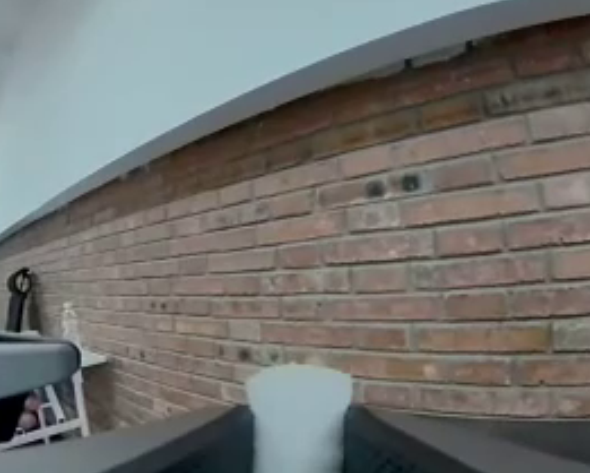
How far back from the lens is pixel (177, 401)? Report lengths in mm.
1004 mm
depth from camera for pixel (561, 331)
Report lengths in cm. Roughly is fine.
46 cm
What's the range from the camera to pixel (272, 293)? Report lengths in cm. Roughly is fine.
79 cm
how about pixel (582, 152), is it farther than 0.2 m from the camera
yep
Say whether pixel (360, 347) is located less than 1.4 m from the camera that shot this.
yep
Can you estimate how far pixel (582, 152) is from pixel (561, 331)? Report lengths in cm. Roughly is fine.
29 cm
